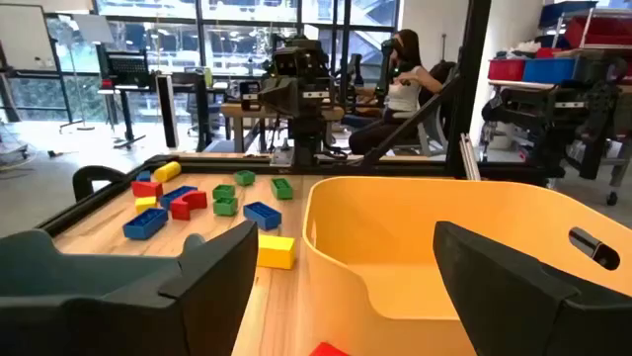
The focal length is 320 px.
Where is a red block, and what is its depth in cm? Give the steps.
Position in the image: (143, 188)
Edge pixels: (132, 189), (161, 189)
Size in pixels = 161 - 132 = 29 px
Physical size ≈ 4.7 cm
Depth = focal length × physical size / size in pixels = 320 × 4.7 / 29 = 51.9 cm
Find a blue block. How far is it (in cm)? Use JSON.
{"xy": [260, 213], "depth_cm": 41.8}
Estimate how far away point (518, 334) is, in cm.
6.8
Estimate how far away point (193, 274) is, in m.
0.068
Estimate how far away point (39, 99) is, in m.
3.187
